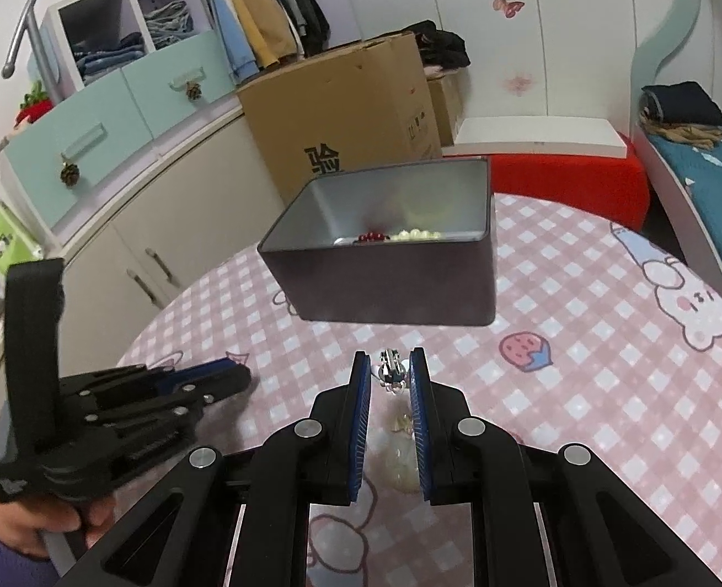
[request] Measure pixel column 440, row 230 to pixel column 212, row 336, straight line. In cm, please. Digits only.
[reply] 21.5
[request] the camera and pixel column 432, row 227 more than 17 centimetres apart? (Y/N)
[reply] Y
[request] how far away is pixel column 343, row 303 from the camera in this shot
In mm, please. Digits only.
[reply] 224
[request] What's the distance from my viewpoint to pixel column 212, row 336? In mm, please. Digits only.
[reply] 277
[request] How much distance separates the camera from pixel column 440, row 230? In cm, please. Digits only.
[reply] 27.2
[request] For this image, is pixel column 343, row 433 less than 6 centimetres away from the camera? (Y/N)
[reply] N
